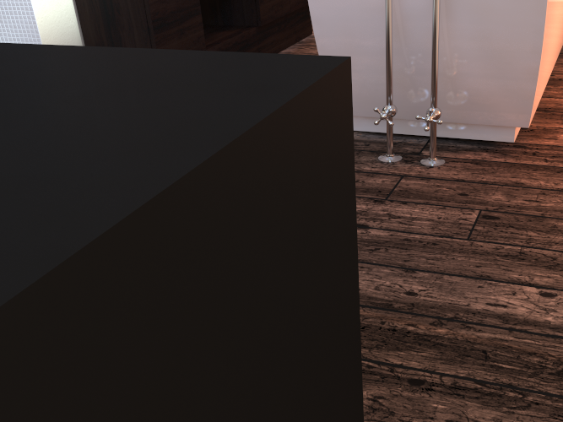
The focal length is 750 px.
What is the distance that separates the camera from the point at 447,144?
2802mm

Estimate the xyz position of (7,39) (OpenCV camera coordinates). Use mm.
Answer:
(-1134, -711, 3174)

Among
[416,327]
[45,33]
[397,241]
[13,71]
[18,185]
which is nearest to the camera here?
[18,185]

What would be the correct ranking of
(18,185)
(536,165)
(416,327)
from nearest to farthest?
1. (18,185)
2. (416,327)
3. (536,165)

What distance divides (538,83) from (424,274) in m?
0.99

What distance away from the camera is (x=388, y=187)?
8.09ft

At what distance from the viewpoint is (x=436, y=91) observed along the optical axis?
8.24 feet

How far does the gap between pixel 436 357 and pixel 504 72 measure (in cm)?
126

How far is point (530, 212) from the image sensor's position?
222 cm

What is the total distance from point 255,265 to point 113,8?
275 centimetres

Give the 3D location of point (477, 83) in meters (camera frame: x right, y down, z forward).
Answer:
(0.68, -0.44, 2.57)

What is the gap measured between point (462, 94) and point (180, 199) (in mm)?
2247

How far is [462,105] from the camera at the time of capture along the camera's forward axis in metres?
2.67

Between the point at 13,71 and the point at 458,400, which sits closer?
the point at 13,71

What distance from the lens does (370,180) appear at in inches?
99.9

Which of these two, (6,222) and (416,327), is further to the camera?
(416,327)

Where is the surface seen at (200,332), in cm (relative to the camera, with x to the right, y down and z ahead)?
(-6, 10, 60)

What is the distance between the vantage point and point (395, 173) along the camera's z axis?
258cm

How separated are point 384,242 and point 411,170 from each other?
562mm

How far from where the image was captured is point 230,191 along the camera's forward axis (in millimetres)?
614

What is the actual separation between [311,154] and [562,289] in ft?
4.15

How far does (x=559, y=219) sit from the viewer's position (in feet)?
7.11

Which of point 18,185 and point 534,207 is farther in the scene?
point 534,207
